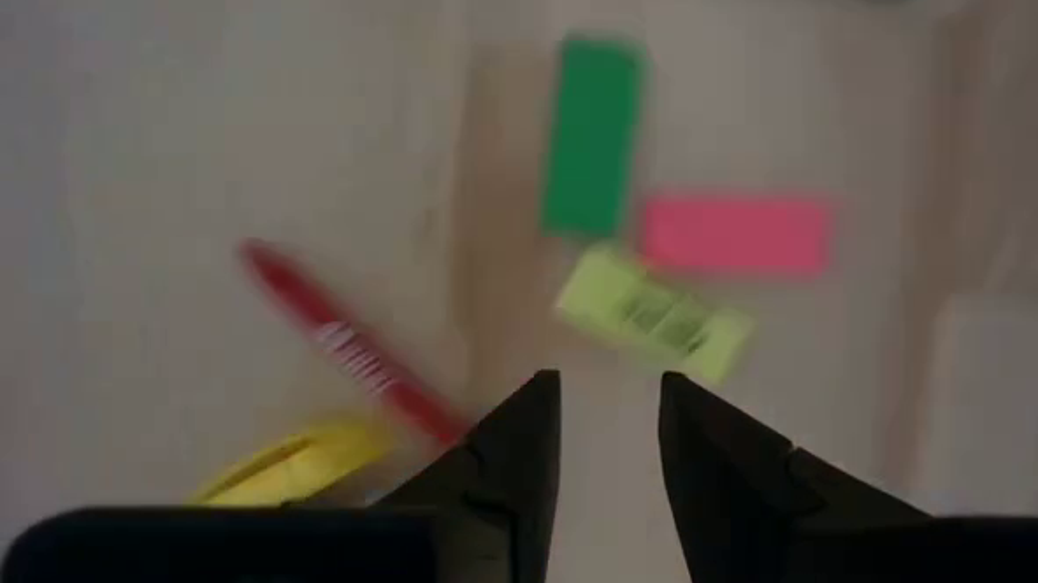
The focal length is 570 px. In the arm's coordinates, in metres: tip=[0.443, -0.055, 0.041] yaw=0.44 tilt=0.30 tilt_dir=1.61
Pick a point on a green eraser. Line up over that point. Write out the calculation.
Green eraser: pixel (603, 64)
Where the gripper would land: (582, 363)
Gap right in the image ≈ 0.004 m
Gap up in the image ≈ 0.077 m
Image right, in the arm's axes = (cos(yaw), sin(yaw)) = (cos(0.44), sin(0.44)) = (0.905, 0.426)
Image up, in the arm's axes = (-sin(yaw), cos(yaw)) = (-0.426, 0.905)
Move = gap right · image right + gap up · image up = 0.004 · (0.905, 0.426) + 0.077 · (-0.426, 0.905) = (-0.029, 0.071) m
New position = tip + move = (0.443, -0.055) + (-0.029, 0.071) = (0.414, 0.016) m
Length of the move = √((-0.029)² + 0.071²) = 0.077 m
Lined up to begin with (within 0.02 m)? 0.077 ≥ 0.02, so no
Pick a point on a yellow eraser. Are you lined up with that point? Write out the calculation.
Yellow eraser: pixel (645, 316)
Where the gripper would land: (582, 363)
Gap right in the image ≈ 0.016 m
Gap up in the image ≈ 0.013 m
Image right, in the arm's axes = (cos(yaw), sin(yaw)) = (cos(0.44), sin(0.44)) = (0.905, 0.426)
Image up, in the arm's axes = (-sin(yaw), cos(yaw)) = (-0.426, 0.905)
Move = gap right · image right + gap up · image up = 0.016 · (0.905, 0.426) + 0.013 · (-0.426, 0.905) = (0.009, 0.019) m
New position = tip + move = (0.443, -0.055) + (0.009, 0.019) = (0.452, -0.036) m
Length of the move = √(0.009² + 0.019²) = 0.021 m
Lined up (within 0.02 m)? 0.021 ≥ 0.02, so no
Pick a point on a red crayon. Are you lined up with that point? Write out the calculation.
Red crayon: pixel (325, 323)
Where the gripper would land: (582, 363)
Gap right in the image ≈ -0.065 m
Gap up in the image ≈ 0.012 m
Image right, in the arm's axes = (cos(yaw), sin(yaw)) = (cos(0.44), sin(0.44)) = (0.905, 0.426)
Image up, in the arm's axes = (-sin(yaw), cos(yaw)) = (-0.426, 0.905)
Move = gap right · image right + gap up · image up = -0.065 · (0.905, 0.426) + 0.012 · (-0.426, 0.905) = (-0.064, -0.017) m
New position = tip + move = (0.443, -0.055) + (-0.064, -0.017) = (0.379, -0.072) m
Length of the move = √((-0.064)² + (-0.017)²) = 0.066 m
Lined up (within 0.02 m)? 0.066 ≥ 0.02, so no
